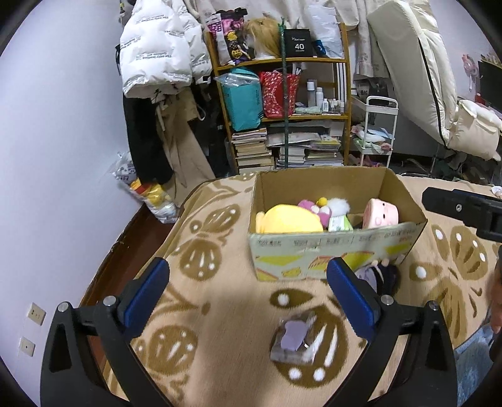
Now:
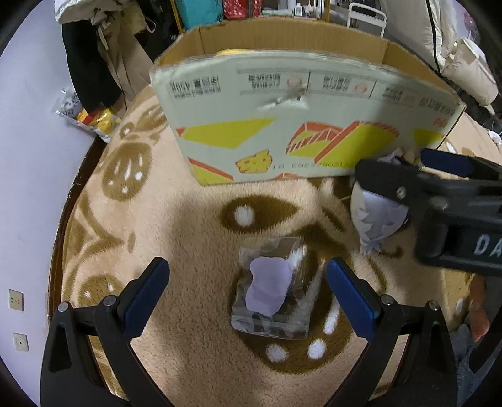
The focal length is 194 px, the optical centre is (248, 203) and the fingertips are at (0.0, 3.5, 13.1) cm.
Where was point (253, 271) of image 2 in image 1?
[286, 328]
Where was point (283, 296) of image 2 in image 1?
[301, 341]
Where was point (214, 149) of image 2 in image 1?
[272, 265]
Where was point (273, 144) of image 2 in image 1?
[302, 265]
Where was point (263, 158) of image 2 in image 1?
[296, 270]
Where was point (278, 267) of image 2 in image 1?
[300, 326]
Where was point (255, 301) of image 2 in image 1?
[286, 343]
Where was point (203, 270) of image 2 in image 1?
[256, 327]
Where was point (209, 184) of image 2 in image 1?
[264, 280]
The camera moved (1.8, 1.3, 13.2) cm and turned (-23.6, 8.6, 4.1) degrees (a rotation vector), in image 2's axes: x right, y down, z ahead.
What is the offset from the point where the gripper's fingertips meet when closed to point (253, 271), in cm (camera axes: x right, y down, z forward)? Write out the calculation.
Match in image 1: (286, 328)
Lens distortion: too large to triangulate
Depth ≈ 13.1 cm
Right of the camera ≈ 0.3 cm
Down from the camera ≈ 4.8 cm
From the fingertips = (right, down, depth) − fingertips = (0.3, 4.8, 13.1) − (0.0, 3.5, 13.1) = (0.3, 1.3, 0.0) cm
Between the fingers? maybe
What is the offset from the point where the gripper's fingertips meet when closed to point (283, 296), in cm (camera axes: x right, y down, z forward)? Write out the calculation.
Match in image 1: (301, 341)
Lens distortion: too large to triangulate
Depth ≈ 11.8 cm
Right of the camera ≈ 2.3 cm
Down from the camera ≈ 6.2 cm
From the fingertips = (right, down, depth) − fingertips = (2.3, 6.2, 11.8) − (0.0, 3.5, 13.1) = (2.3, 2.7, -1.3) cm
Between the fingers? no
